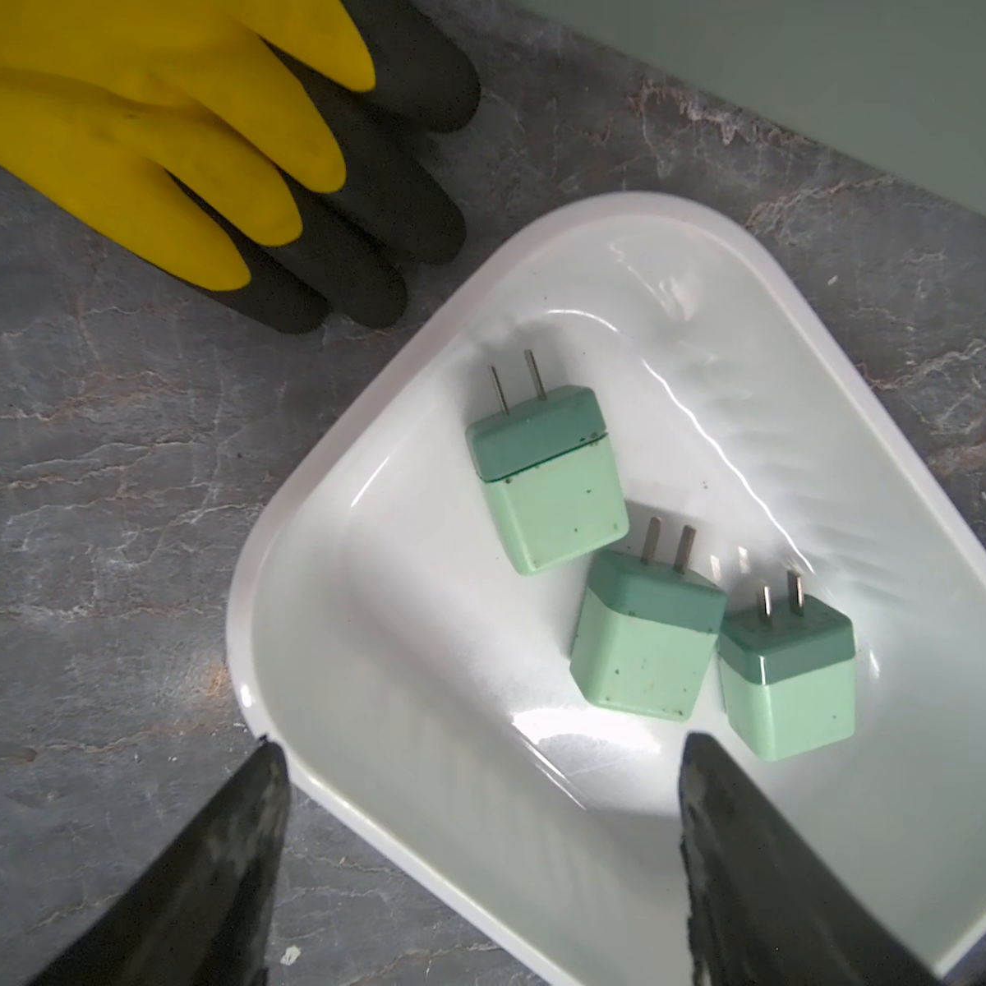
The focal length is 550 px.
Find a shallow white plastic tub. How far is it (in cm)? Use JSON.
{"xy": [395, 645], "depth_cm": 19.4}
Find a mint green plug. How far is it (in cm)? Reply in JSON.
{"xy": [790, 648], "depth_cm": 19.0}
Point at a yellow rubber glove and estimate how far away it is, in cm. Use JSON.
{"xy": [104, 97], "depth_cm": 14.4}
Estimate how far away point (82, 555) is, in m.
0.179
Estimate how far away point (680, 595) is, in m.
0.181
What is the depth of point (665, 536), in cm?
20.4
